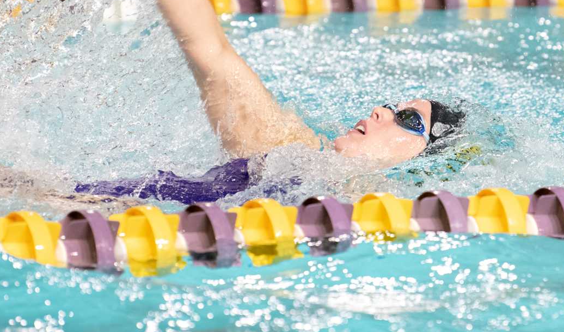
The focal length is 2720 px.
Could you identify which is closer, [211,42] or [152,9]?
[211,42]

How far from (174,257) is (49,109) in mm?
1615

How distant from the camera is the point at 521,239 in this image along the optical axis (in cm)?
592

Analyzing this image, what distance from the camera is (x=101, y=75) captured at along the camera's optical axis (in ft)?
24.8

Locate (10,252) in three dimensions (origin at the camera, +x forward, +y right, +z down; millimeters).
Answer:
(5609, -559, 179)

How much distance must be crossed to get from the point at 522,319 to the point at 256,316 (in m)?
0.51

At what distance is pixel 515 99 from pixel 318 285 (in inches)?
118

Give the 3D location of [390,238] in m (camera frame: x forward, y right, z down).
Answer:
(5.86, 0.23, 0.16)

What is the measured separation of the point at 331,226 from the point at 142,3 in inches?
120

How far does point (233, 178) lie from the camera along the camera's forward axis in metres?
6.47

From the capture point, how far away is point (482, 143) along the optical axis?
6866mm

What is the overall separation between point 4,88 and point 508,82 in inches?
87.4

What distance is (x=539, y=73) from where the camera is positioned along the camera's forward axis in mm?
8938

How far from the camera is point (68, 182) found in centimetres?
655

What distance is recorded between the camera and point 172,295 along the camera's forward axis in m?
5.36

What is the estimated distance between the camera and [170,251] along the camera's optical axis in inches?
224

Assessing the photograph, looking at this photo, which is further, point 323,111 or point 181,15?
point 323,111

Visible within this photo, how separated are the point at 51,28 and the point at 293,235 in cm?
182

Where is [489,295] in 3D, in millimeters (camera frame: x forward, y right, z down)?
(5452, 416, 260)

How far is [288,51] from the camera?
9.52 m

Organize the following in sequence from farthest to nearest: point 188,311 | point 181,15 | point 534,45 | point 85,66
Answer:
1. point 534,45
2. point 85,66
3. point 181,15
4. point 188,311

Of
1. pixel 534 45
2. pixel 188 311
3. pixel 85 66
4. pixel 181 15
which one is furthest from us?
pixel 534 45

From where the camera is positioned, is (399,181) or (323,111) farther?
(323,111)
